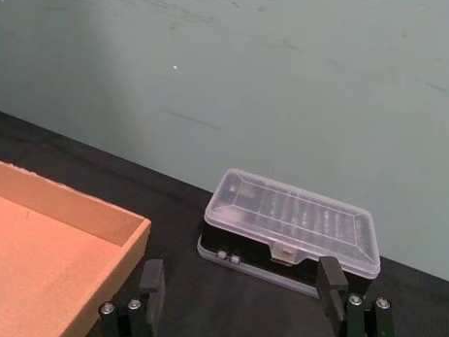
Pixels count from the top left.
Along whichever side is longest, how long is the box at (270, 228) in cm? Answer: 15.4 cm.
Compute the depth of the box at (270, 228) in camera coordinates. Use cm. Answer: That's 34.1 cm.
